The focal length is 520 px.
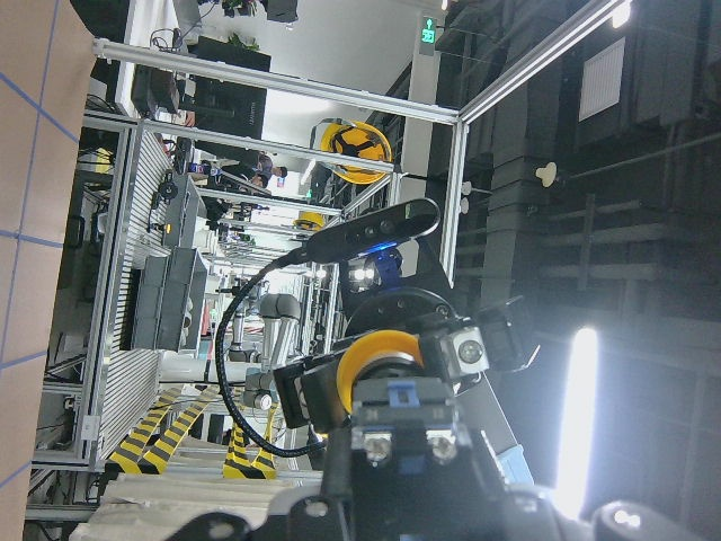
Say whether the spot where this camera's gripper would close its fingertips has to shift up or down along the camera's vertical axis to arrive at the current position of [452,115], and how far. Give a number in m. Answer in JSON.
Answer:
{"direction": "up", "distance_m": 0.474}

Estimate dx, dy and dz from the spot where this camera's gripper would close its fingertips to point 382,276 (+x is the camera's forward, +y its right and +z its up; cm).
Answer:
(16.1, -0.1, 5.5)

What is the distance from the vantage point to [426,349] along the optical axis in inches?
10.07

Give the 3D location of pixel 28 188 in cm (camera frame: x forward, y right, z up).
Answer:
(97.4, -62.6, 15.7)

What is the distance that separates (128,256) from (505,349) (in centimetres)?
186.1

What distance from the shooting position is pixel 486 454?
0.487 feet

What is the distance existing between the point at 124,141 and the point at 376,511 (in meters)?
1.946

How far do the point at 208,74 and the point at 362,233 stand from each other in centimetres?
113.8

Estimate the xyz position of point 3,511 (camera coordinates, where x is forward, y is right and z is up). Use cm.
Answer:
(101.4, -70.3, -46.7)

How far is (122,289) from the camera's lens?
182.3 cm

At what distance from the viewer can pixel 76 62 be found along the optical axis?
1136 mm

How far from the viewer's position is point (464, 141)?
4.684 ft

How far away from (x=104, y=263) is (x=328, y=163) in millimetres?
886

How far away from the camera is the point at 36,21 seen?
3.037ft

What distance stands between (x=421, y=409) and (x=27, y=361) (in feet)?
3.742

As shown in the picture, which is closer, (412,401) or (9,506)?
(412,401)

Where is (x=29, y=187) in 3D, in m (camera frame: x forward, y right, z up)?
(0.979, -0.627, 0.160)

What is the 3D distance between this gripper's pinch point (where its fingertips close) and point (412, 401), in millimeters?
20

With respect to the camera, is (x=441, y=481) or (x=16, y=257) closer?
(x=441, y=481)

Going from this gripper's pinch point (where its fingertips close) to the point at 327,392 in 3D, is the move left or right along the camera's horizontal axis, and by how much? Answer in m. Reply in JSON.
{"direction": "left", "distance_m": 0.029}

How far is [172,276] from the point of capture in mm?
1954

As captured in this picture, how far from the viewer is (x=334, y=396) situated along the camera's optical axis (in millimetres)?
243

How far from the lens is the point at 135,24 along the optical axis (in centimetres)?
191.1

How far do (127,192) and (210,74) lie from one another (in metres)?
0.696

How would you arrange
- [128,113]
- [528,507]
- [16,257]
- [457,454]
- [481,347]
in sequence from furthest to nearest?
[128,113] > [16,257] > [481,347] > [457,454] > [528,507]

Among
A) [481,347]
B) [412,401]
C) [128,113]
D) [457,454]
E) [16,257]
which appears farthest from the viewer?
[128,113]
